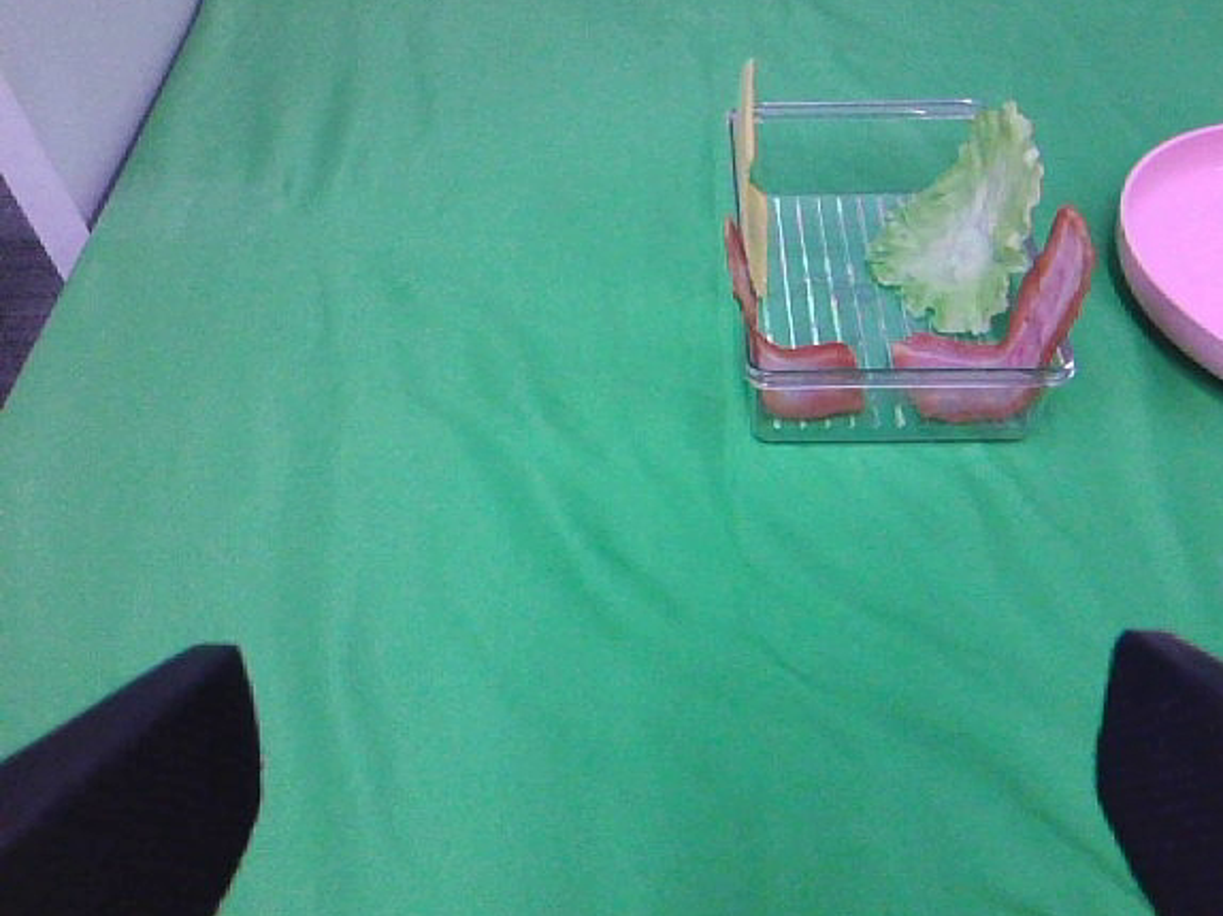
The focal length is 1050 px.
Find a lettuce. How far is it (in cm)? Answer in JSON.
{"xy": [949, 248], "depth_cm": 52.6}
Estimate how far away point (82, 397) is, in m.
0.475
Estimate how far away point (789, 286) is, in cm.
52.5
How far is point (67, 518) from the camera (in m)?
0.432
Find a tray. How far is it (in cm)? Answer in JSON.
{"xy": [840, 162], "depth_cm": 58.8}
